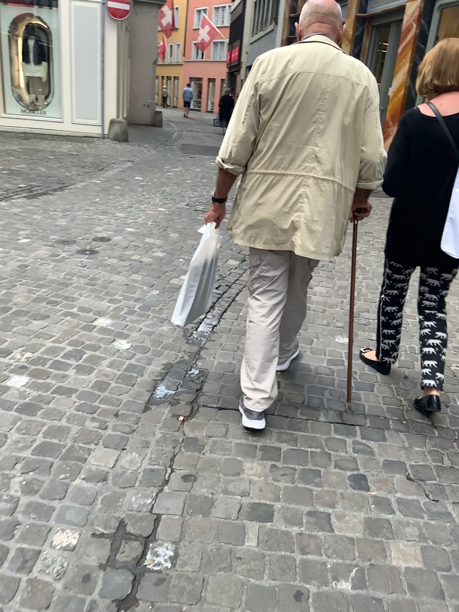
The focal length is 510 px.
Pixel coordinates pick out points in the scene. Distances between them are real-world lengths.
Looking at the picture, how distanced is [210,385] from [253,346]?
46cm

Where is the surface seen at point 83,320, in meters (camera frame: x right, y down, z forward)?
(-0.84, 0.12, 2.95)

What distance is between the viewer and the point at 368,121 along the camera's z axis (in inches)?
75.0

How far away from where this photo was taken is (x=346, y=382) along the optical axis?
2518mm

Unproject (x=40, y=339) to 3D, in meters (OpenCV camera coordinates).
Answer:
(-0.99, 0.21, 2.68)

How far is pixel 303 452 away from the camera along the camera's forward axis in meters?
2.00

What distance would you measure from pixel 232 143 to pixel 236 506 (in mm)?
1298

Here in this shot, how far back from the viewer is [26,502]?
1668 millimetres

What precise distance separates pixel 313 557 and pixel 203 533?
0.34 meters

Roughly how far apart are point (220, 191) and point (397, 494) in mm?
1298

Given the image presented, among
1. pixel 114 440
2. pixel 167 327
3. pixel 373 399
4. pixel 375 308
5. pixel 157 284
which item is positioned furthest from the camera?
pixel 157 284

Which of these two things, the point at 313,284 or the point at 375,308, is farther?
the point at 313,284

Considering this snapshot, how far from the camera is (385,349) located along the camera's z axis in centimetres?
247

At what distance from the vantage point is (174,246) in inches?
176

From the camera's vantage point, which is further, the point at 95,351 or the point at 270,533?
the point at 95,351

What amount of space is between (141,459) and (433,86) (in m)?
1.84

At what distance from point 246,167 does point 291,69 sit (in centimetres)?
38

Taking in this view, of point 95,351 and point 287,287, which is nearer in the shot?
point 287,287

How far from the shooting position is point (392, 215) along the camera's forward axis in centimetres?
216

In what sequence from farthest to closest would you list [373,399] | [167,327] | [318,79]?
1. [167,327]
2. [373,399]
3. [318,79]

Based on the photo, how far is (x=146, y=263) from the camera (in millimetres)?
4008

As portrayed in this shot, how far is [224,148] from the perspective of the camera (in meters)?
1.94

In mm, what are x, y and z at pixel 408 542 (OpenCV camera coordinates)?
(566, 764, 1603)
